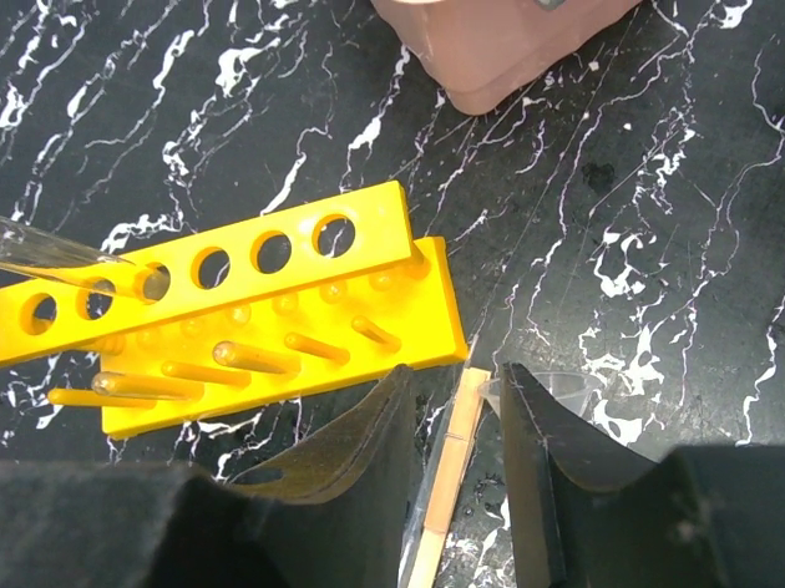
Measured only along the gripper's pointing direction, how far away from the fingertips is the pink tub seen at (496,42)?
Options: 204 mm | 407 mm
204 mm
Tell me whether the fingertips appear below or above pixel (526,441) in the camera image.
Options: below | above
above
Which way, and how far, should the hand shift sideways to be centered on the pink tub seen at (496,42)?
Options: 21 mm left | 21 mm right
21 mm right
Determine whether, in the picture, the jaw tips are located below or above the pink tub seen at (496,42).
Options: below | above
below
